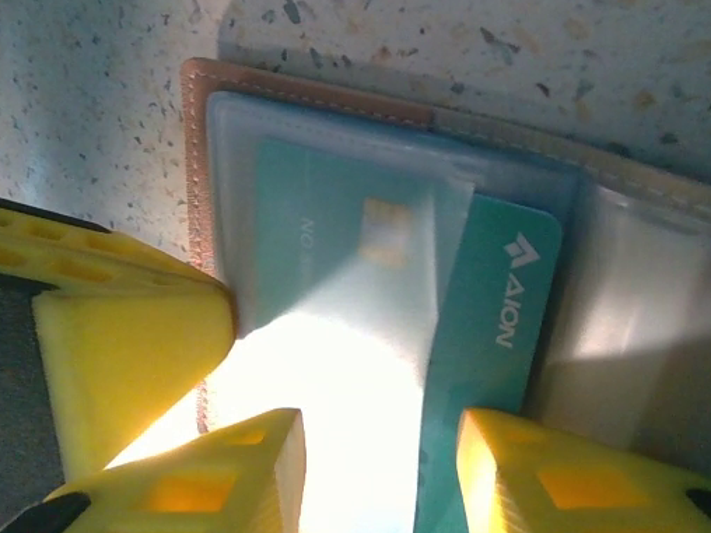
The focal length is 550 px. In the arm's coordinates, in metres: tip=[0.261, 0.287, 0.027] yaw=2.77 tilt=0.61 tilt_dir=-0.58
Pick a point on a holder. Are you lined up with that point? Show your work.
Holder: pixel (193, 172)
Where the gripper would land if it went straight down: (421, 397)
Gap right in the image ~ -0.064 m
Gap up in the image ~ 0.034 m
Image right, in the arm's axes = (cos(yaw), sin(yaw)) = (cos(2.77), sin(2.77)) = (-0.932, 0.363)
Image up, in the arm's axes = (-sin(yaw), cos(yaw)) = (-0.363, -0.932)
Move = gap right * image right + gap up * image up = -0.064 * (-0.932, 0.363) + 0.034 * (-0.363, -0.932) = (0.047, -0.055) m
Target = tip + move = (0.261, 0.287) + (0.047, -0.055) = (0.308, 0.232) m
Distance to move = sqrt(0.047**2 + (-0.055)**2) = 0.072 m
Lined up (within 0.02 m)? 0.072 >= 0.02, so no
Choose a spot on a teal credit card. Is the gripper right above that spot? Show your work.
Teal credit card: pixel (500, 298)
Where the gripper would land if it went straight down: (421, 397)
Gap right in the image ~ 0.013 m
Gap up in the image ~ 0.024 m
Image right, in the arm's axes = (cos(yaw), sin(yaw)) = (cos(2.77), sin(2.77)) = (-0.932, 0.363)
Image up, in the arm's axes = (-sin(yaw), cos(yaw)) = (-0.363, -0.932)
Move = gap right * image right + gap up * image up = 0.013 * (-0.932, 0.363) + 0.024 * (-0.363, -0.932) = (-0.021, -0.018) m
Target = tip + move = (0.261, 0.287) + (-0.021, -0.018) = (0.240, 0.269) m
Distance to move = sqrt((-0.021)**2 + (-0.018)**2) = 0.028 m
Lined up (within 0.02 m)? 0.028 >= 0.02, so no
